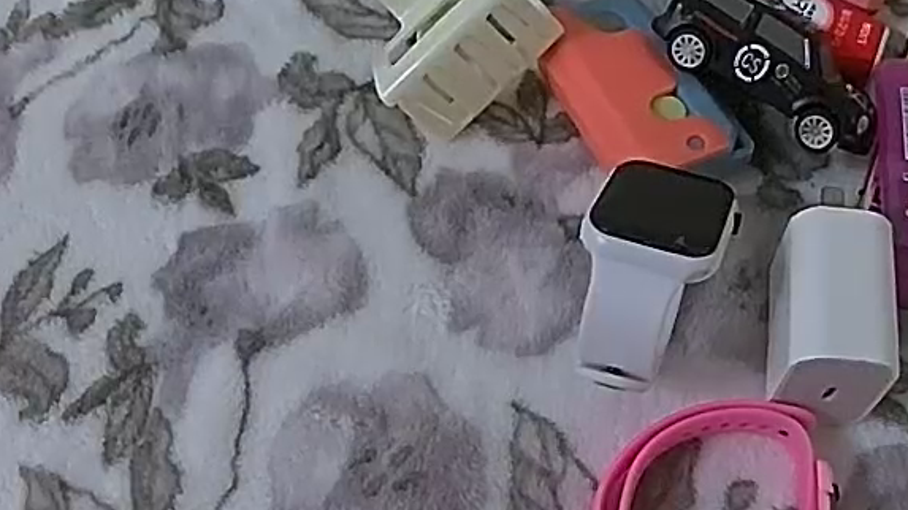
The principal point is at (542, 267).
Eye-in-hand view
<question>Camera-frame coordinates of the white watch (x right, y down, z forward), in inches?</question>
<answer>0.9, -0.2, 8.8</answer>
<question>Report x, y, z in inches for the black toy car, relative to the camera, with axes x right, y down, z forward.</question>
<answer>2.5, -2.7, 10.6</answer>
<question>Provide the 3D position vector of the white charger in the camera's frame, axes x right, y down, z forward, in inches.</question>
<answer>2.7, 0.1, 8.8</answer>
